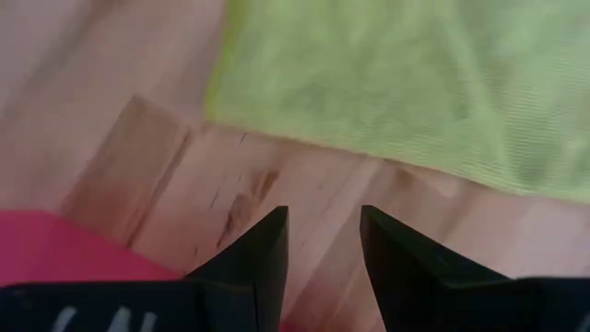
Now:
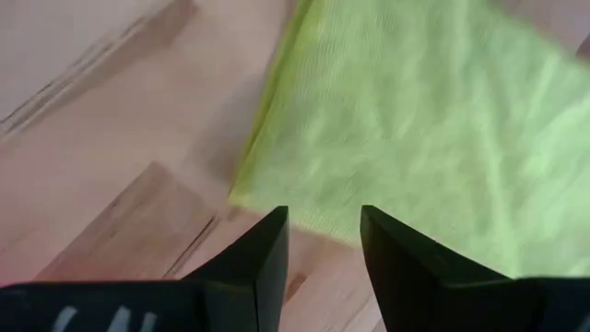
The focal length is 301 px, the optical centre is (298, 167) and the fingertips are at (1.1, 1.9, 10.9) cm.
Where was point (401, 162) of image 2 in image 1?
[360, 65]
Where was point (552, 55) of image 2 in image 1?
out of view
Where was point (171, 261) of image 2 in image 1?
[159, 177]
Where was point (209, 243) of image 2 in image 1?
[189, 156]
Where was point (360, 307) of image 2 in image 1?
[335, 193]
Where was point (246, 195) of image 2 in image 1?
[216, 111]
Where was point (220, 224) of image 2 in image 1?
[196, 138]
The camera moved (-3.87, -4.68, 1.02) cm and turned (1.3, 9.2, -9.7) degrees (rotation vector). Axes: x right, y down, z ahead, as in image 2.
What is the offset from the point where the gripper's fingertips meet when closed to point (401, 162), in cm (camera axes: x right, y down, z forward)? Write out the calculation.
Same point in image 1: (360, 65)
Lens distortion: small
With the camera's turn undone = (360, 65) rotated by (-1.3, -9.2, 9.7) degrees = (326, 82)
Shift in y = 82 - 162 = -80 px
Pixels from centre = 82 - 167 = -85 px
Depth = (focal length · move down - pixels from centre · move ahead) / shift = (301 · (-4.68) - (-85) · 1.02) / (-80) = (-1408.68 - (-86.7)) / (-80) = -1321.98 / (-80) = 16.5 cm
Right of the camera = (x - centre x) · depth / focal length = (401 - 298) · 16.5 / 301 = 5.6 cm
Down from the camera = (y - centre y) · depth / focal length = (162 - 167) · 16.5 / 301 = -0.3 cm
From the fingertips = (right, down, depth) - fingertips = (5.6, -0.3, 16.5) - (1.1, 1.9, 10.9) = (4.5, -2.2, 5.6) cm
Between the fingers? no
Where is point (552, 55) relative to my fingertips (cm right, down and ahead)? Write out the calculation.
Same point in image 1: out of view, so can't triangulate
Depth ≈ 18.6 cm
Right of the camera ≈ 15.9 cm
Down from the camera ≈ -7.0 cm
From the fingertips = (right, down, depth) - fingertips = (15.9, -7.0, 18.6) - (1.1, 1.9, 10.9) = (14.8, -8.9, 7.7) cm
Between the fingers? no
